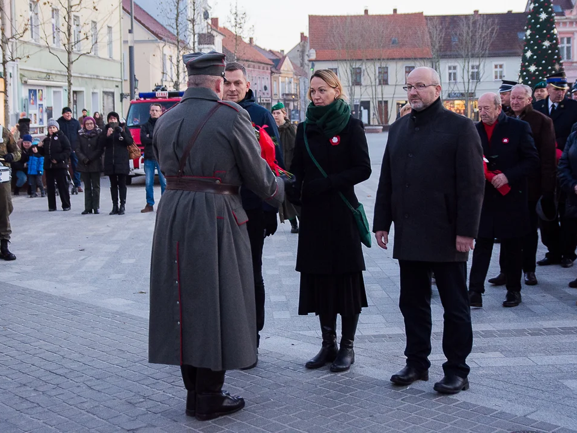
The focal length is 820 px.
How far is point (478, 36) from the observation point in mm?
72664

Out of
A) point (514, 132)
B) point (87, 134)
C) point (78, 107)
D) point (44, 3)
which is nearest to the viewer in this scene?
point (514, 132)

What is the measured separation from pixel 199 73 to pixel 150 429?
82.0 inches

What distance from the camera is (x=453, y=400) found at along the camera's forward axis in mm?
5127

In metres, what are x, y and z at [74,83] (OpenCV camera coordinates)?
(-9.61, -5.95, 36.78)

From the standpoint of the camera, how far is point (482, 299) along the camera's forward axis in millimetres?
8339

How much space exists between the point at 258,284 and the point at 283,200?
103 centimetres

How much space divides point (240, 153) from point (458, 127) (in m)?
1.48

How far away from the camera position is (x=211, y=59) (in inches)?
190

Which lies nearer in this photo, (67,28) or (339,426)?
(339,426)

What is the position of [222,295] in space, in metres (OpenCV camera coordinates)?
(-0.38, 0.46, 4.75)

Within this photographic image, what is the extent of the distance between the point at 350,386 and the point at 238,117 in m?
1.95

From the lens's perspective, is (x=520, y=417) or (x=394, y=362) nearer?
(x=520, y=417)

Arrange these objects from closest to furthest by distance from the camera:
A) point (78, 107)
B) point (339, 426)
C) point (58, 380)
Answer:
point (339, 426), point (58, 380), point (78, 107)

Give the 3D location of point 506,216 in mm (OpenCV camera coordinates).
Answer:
(2065, -3, 7825)

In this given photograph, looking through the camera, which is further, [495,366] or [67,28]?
[67,28]

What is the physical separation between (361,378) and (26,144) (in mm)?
15757

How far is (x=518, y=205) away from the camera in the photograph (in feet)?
25.9

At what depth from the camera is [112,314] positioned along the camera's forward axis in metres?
7.79

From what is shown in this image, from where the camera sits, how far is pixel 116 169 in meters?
16.1

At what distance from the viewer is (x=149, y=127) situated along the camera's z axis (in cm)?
1781

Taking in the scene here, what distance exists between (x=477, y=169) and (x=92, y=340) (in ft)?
11.4

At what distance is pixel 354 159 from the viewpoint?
571 centimetres
